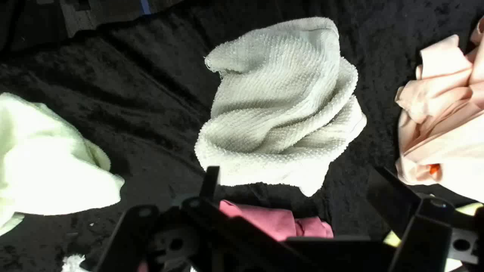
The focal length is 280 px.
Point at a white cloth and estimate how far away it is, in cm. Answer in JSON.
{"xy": [288, 120], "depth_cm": 29.9}
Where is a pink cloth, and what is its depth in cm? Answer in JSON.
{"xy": [439, 99], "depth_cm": 33.6}
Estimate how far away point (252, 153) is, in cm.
31.3
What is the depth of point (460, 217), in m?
0.111
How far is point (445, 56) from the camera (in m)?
0.329
